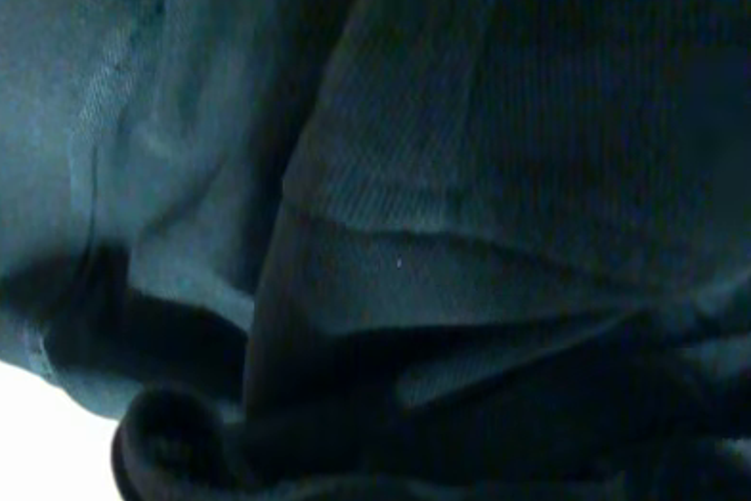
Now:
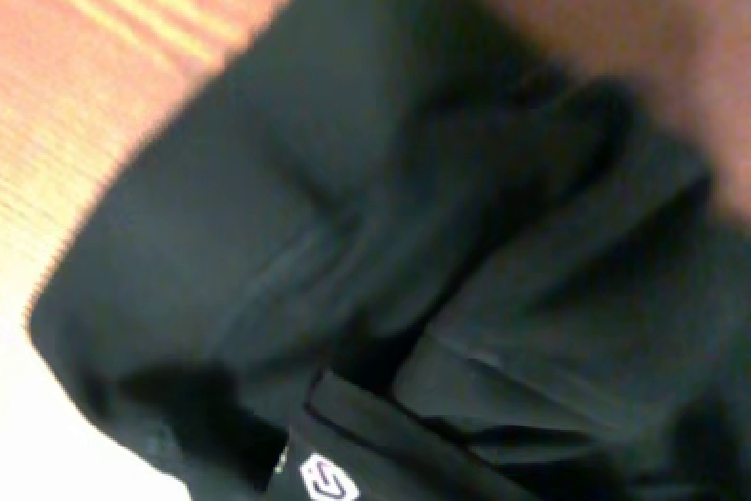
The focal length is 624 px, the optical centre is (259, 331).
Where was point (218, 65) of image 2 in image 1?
out of view
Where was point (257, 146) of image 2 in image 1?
out of view
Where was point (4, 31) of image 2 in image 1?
out of view
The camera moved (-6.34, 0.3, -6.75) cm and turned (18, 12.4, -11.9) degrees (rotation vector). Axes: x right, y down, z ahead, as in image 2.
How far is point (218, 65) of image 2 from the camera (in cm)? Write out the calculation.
Match in image 1: out of view, so can't triangulate
Depth: about 20.5 cm
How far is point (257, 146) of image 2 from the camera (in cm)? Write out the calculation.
Match in image 1: out of view, so can't triangulate
Depth: about 20.8 cm
